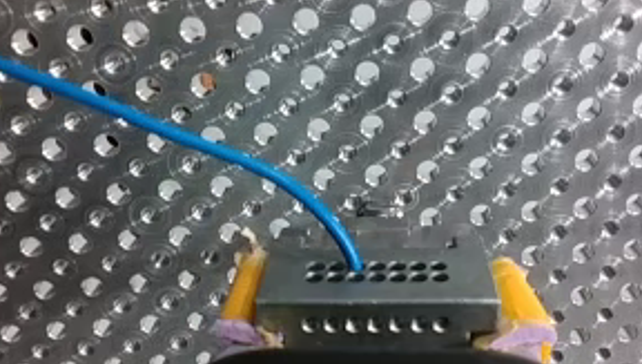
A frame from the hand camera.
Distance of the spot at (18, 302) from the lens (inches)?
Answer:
11.4
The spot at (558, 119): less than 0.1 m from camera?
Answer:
No
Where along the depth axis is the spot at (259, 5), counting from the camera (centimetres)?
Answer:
23.6
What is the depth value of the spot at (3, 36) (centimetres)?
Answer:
24.7
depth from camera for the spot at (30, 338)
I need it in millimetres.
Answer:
297
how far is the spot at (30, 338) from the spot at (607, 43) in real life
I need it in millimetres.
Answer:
260
